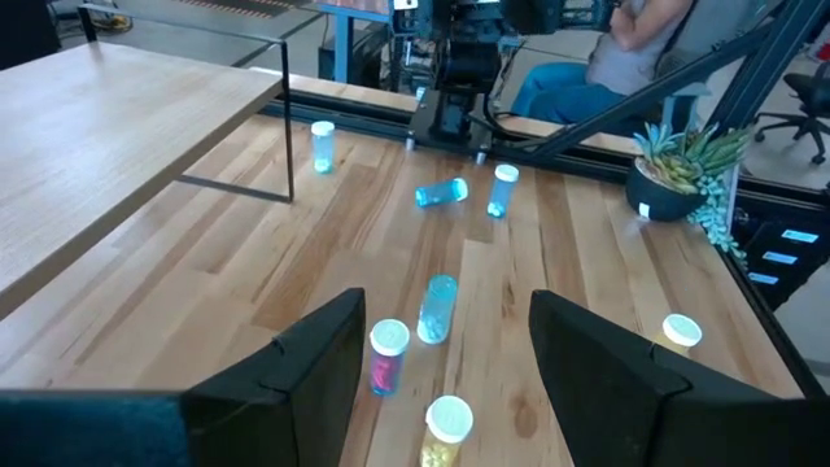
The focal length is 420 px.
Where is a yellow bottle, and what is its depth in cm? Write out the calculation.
Pixel: (448, 413)
Endpoints: (426, 429), (467, 435)
Apparent size = √((467 - 426)² + (435 - 429)²) = 41 px
True size ≈ 2.4 cm
Distance from the camera = focal length × true size / apparent size = 420 × 2.4 / 41 = 24.6 cm
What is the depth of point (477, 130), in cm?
62.9
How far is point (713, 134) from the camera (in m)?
0.535
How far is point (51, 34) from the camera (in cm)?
277.8
